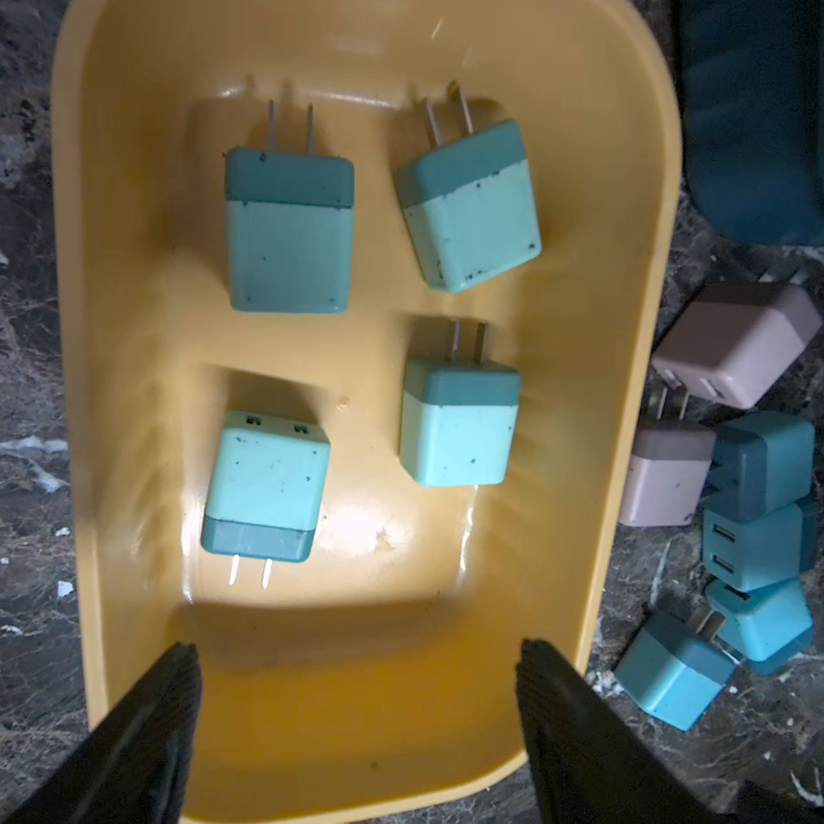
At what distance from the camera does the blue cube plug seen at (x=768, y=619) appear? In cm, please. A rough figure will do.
around 25 cm
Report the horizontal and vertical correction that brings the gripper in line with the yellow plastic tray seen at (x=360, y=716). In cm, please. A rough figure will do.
right: 0 cm, down: 10 cm
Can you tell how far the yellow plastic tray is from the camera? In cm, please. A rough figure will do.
around 19 cm
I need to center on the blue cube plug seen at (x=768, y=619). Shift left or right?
right
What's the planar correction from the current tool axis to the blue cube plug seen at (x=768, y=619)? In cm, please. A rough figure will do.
right: 22 cm, down: 12 cm
